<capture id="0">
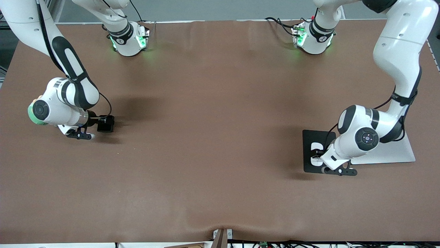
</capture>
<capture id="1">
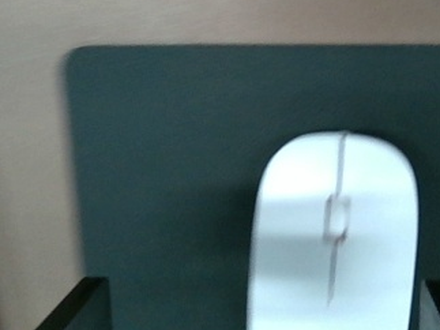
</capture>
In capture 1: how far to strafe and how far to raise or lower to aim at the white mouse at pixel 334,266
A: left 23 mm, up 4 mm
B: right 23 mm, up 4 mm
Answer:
B
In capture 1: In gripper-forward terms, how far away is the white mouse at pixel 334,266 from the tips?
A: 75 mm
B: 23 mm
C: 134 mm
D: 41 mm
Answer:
B
